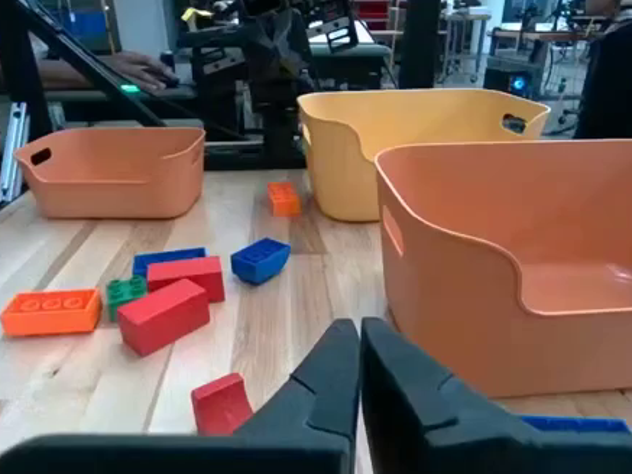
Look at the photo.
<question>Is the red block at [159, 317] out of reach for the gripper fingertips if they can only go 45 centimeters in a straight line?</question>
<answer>no</answer>
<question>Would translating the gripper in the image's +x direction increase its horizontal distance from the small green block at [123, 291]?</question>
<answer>yes</answer>
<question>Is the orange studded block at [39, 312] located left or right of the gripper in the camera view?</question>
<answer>left</answer>
